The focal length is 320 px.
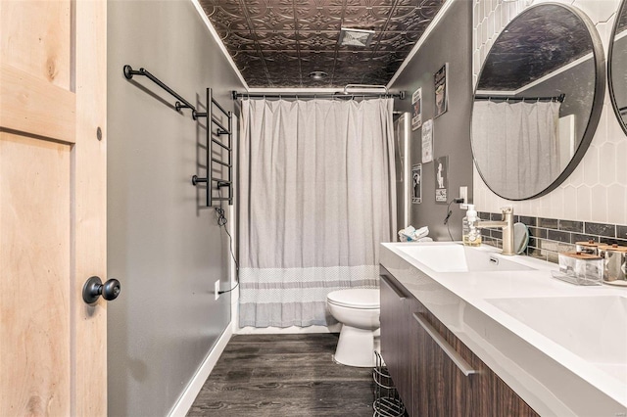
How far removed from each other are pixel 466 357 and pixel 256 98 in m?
2.60

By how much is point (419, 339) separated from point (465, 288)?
0.36 m

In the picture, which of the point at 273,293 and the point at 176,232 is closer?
the point at 176,232

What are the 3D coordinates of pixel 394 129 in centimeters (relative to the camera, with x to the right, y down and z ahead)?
(74, -72, 291)

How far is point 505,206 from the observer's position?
1.39 meters

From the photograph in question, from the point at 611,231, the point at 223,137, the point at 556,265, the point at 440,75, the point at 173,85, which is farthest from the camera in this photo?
the point at 223,137

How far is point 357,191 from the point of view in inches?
107

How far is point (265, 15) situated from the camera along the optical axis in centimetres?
196

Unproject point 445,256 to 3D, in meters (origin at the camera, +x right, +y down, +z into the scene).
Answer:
(0.63, 0.23, 1.52)

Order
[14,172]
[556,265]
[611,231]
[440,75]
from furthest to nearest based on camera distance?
[440,75] > [556,265] > [611,231] > [14,172]

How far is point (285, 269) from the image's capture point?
2.70m

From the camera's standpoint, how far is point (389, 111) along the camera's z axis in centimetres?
276

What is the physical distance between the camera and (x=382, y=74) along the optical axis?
2.88m

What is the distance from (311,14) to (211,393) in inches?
92.8

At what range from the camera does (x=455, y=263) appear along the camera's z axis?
151cm

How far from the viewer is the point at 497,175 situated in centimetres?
142

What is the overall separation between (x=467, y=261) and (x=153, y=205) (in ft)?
4.66

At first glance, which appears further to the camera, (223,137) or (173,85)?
(223,137)

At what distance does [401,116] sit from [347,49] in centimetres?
74

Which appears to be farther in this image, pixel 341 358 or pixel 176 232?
pixel 341 358

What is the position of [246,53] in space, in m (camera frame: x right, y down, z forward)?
(-0.52, -1.20, 2.46)

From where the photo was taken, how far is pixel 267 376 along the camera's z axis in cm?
206

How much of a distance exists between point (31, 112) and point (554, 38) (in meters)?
1.52
